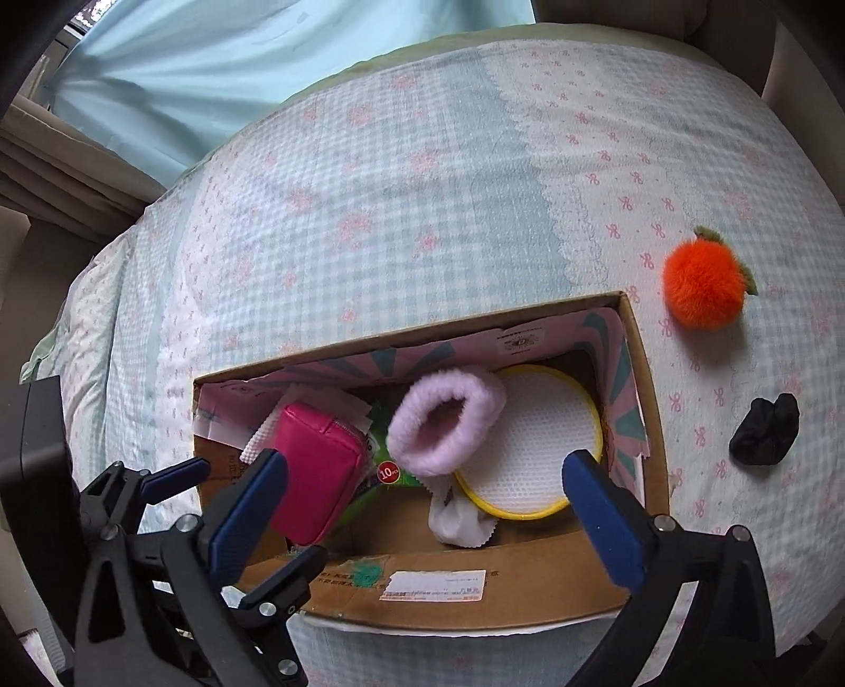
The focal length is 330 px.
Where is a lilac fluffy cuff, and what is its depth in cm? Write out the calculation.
Position in the image: (441, 423)
Edges: (405, 396), (483, 441)
Span in pixels = √((483 - 405)² + (441 - 396)²) = 90 px
Actual span ≈ 5.4 cm
Distance from the camera = focal length × actual span / span in pixels = 330 × 5.4 / 90 = 19.8 cm
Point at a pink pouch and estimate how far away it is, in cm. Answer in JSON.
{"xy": [324, 452], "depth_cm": 20.5}
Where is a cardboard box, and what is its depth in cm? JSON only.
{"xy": [547, 576], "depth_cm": 15.6}
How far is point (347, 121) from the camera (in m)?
0.37
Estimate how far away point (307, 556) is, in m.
0.12
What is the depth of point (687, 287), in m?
0.17
